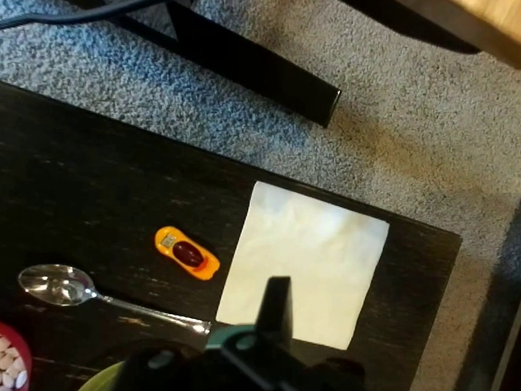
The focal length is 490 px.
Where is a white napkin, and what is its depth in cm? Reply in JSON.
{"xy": [309, 258], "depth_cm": 56.4}
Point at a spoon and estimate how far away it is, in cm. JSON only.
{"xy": [61, 285], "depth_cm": 50.1}
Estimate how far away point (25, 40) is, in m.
0.858
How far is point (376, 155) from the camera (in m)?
1.004
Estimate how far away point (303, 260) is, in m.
0.563
